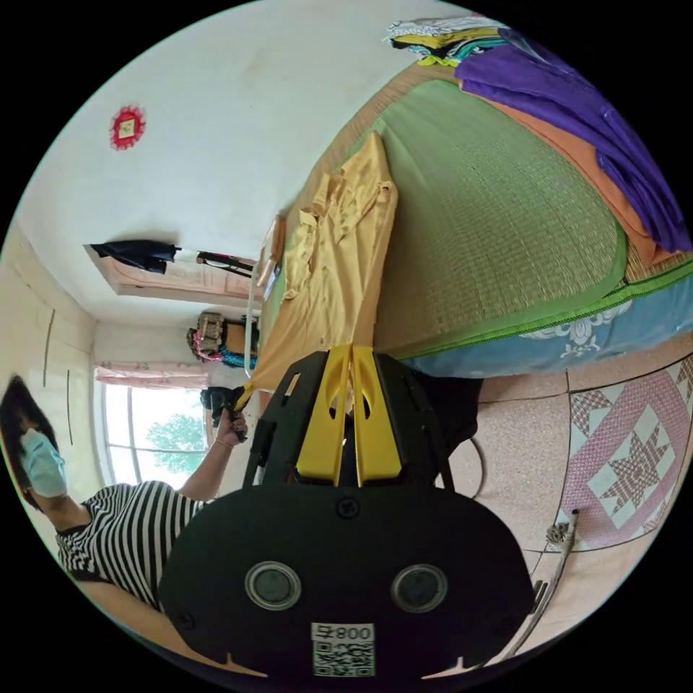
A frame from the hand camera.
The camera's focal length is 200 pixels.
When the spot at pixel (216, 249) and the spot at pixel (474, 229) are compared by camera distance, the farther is the spot at pixel (216, 249).
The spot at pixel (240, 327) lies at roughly 9 ft from the camera.
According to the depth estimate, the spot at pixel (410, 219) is 1 ft from the camera.
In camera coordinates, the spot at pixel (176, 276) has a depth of 6 ft.
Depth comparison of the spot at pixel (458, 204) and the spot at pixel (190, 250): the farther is the spot at pixel (190, 250).
